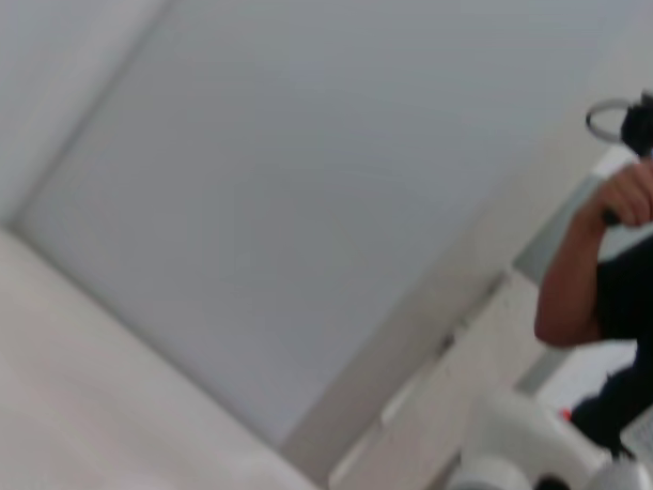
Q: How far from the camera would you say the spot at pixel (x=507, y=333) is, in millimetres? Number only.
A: 1336
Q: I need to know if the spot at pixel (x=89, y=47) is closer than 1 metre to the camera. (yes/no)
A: yes
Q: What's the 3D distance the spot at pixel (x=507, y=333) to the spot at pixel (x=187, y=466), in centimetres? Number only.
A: 91
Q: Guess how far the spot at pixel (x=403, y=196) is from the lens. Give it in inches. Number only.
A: 26
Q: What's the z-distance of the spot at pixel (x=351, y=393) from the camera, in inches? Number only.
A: 52
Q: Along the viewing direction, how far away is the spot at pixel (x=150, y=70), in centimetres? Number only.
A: 67
